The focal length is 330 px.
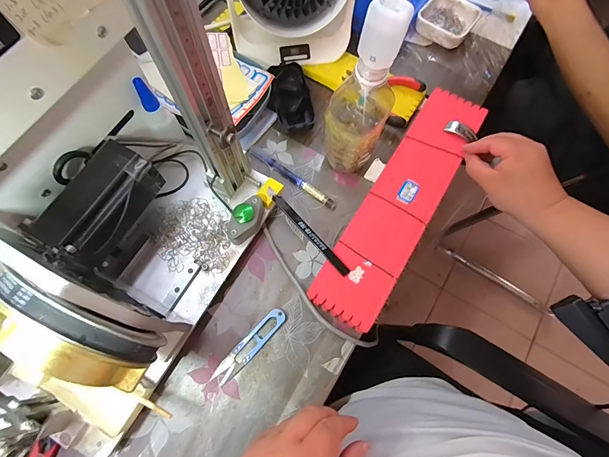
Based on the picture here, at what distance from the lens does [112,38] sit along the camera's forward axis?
0.892ft

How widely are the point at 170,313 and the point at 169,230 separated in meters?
0.099

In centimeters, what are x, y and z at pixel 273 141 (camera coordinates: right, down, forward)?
(-4.4, -12.4, 47.4)

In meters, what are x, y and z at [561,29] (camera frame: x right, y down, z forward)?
(0.343, -0.266, 0.446)

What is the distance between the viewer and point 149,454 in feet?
1.135

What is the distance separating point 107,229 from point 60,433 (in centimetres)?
20.4

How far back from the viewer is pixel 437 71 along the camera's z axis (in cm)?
51.9

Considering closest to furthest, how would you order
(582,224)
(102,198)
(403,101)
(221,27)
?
(102,198) → (582,224) → (403,101) → (221,27)

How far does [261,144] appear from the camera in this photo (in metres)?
0.467

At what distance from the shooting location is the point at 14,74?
0.226 meters

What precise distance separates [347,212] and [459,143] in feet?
0.577

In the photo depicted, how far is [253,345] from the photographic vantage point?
379mm

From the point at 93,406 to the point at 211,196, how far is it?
252 mm

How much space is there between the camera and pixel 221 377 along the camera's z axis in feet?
1.220

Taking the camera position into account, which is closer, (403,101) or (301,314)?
(301,314)

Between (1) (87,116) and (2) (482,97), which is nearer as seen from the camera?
(1) (87,116)

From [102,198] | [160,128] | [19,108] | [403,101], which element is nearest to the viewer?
[19,108]

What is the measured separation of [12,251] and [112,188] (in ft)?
0.407

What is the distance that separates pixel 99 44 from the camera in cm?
26.6

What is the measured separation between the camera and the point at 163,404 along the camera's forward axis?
35.6cm

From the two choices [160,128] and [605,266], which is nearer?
[605,266]

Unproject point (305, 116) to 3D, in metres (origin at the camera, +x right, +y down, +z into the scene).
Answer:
(0.001, -0.159, 0.477)

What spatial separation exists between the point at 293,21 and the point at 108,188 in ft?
1.043
